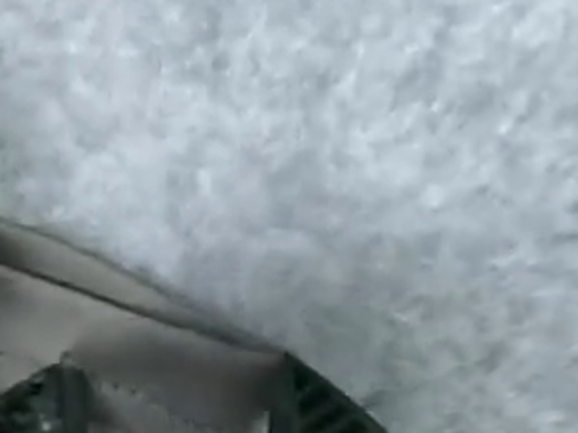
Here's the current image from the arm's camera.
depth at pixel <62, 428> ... 4.5 in
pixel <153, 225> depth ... 4.6 in
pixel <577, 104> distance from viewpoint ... 4.6 in
